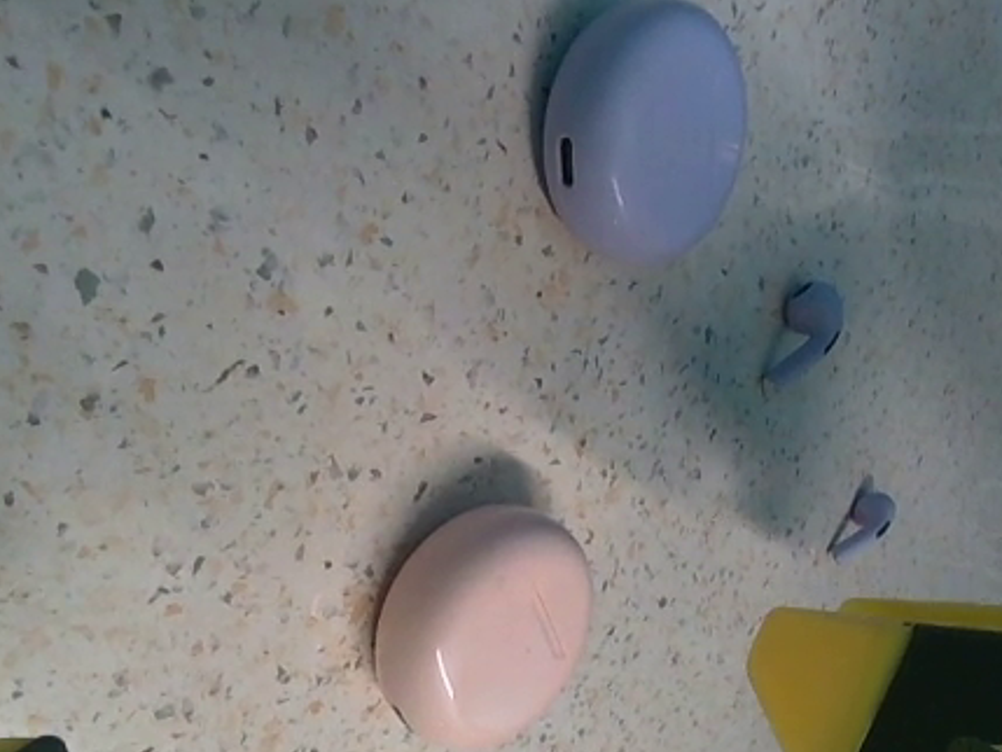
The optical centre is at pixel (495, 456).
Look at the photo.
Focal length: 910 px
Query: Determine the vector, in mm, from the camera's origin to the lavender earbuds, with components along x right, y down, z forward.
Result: (88, -36, 255)
